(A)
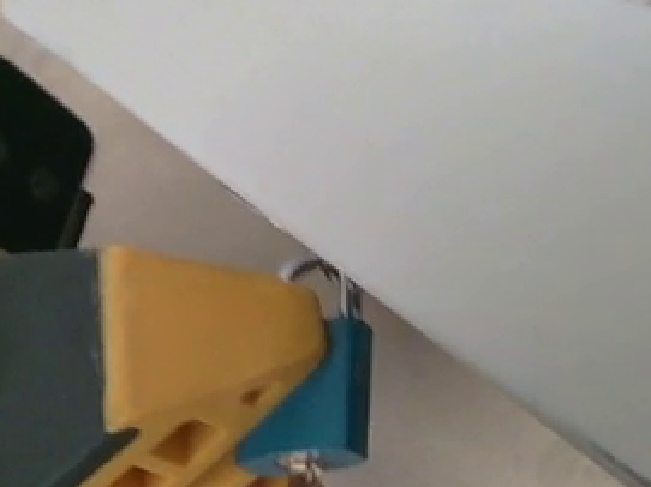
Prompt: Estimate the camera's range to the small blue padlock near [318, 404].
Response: Approximately 6.3 inches.

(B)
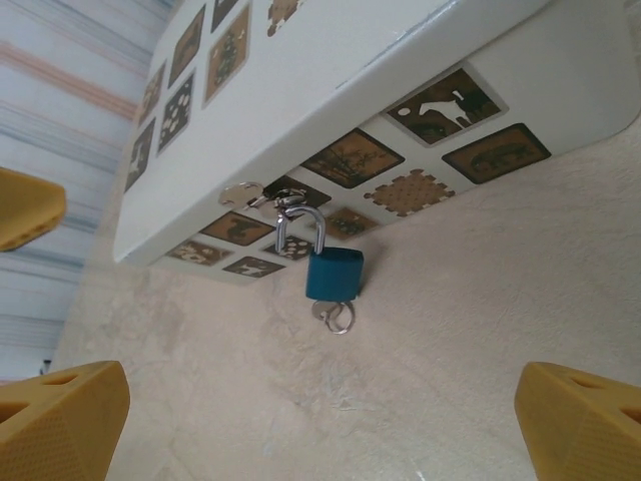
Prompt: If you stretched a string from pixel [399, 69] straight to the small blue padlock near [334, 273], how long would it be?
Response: That's roughly 3.8 inches.

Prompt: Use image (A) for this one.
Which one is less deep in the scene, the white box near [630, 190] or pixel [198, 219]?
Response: Pretty sure it's the white box near [630, 190].

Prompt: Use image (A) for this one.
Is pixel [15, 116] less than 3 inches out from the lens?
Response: no

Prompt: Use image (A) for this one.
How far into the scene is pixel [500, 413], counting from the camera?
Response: Estimated at 9.3 inches.

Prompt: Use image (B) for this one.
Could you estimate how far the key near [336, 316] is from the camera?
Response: It's about 7.9 inches away.

